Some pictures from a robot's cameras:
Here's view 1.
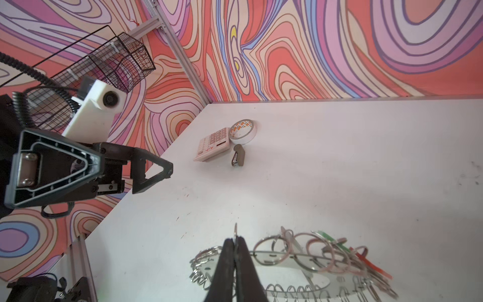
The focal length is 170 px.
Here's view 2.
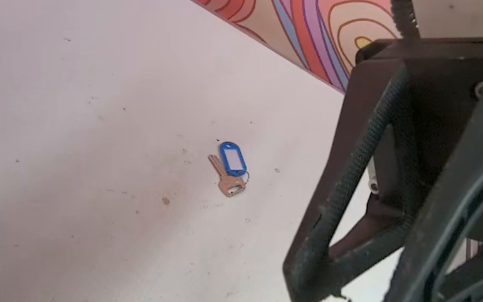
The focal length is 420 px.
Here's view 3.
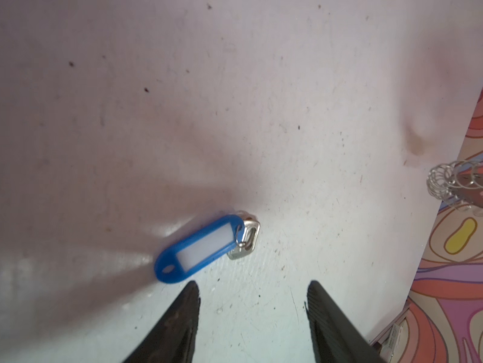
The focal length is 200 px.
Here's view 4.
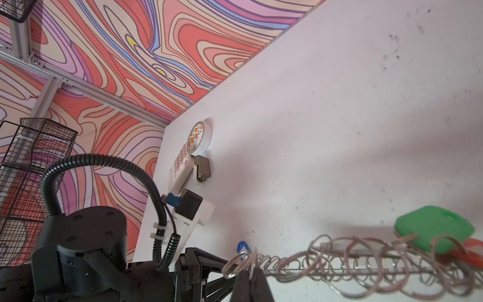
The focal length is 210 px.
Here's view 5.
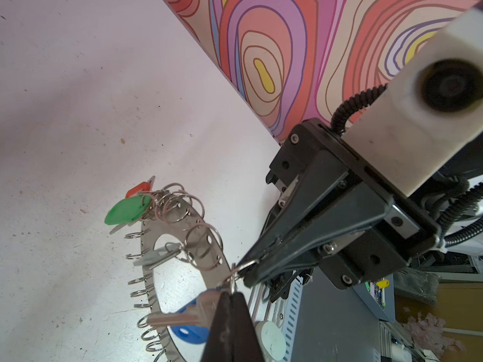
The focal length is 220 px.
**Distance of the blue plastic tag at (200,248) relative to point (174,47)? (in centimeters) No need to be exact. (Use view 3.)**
9 centimetres.

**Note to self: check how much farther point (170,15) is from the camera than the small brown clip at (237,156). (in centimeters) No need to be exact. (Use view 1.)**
20 centimetres.

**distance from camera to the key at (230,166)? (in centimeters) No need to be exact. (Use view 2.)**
47 centimetres.

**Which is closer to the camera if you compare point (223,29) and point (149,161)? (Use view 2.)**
Point (149,161).

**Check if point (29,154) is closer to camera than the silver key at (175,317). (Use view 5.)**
No.

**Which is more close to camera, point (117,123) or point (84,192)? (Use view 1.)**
Point (84,192).

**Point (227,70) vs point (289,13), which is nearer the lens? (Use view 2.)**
Point (227,70).

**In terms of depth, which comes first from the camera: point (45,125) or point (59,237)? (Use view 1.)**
Point (45,125).

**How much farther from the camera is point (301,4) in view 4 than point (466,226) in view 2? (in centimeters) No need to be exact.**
35 centimetres.

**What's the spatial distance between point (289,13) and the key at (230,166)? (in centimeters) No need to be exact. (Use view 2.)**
33 centimetres.

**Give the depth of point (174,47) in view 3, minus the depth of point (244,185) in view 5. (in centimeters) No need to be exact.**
-40 centimetres.

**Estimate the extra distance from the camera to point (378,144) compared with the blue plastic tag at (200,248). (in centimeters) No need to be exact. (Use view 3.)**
9 centimetres.

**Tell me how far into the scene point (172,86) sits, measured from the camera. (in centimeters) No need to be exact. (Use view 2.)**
53 centimetres.

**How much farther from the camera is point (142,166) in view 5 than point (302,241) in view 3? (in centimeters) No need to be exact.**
17 centimetres.

